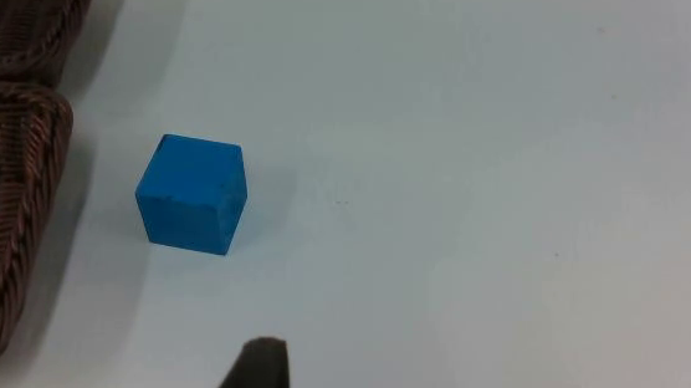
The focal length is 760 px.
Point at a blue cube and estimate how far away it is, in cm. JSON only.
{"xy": [190, 194], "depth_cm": 43.4}
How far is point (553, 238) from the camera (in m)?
0.474
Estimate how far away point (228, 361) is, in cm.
42.2
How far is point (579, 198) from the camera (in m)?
0.494
